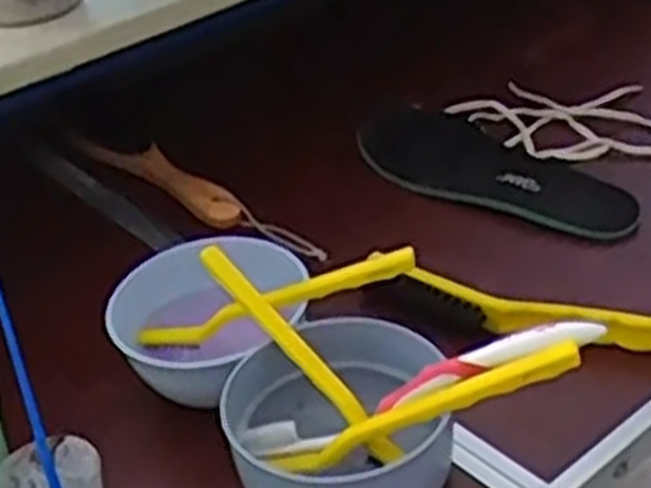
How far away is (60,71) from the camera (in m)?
0.627

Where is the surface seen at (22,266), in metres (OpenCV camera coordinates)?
(-0.245, 0.018, 0.842)

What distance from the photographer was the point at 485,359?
19.19 inches

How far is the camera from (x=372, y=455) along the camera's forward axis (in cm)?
51.3

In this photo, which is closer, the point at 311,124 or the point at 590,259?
the point at 590,259

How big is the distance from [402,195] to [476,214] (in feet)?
0.195

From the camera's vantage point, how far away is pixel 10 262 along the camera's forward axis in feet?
2.766

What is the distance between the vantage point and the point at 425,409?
485 millimetres

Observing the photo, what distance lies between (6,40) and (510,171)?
0.348 metres

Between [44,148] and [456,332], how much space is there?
0.384m

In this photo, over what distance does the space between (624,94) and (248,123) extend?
0.965 ft

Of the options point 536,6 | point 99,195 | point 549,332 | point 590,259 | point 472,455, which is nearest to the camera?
point 549,332

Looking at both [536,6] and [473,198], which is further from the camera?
[536,6]

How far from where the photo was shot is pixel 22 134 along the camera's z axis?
83.3cm

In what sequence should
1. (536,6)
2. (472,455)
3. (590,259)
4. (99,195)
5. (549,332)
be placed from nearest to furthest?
1. (549,332)
2. (472,455)
3. (590,259)
4. (99,195)
5. (536,6)

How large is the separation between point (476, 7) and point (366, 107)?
0.134 metres

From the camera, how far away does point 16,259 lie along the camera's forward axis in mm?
842

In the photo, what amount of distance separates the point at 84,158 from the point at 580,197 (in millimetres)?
375

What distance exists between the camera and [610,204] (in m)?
0.695

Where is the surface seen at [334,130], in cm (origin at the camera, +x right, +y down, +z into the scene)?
(0.6, -8.6, 79.0)

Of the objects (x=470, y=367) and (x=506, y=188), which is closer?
(x=470, y=367)

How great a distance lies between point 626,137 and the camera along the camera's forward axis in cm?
77.4

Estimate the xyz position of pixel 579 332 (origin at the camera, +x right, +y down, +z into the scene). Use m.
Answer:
(0.112, 0.039, 0.468)
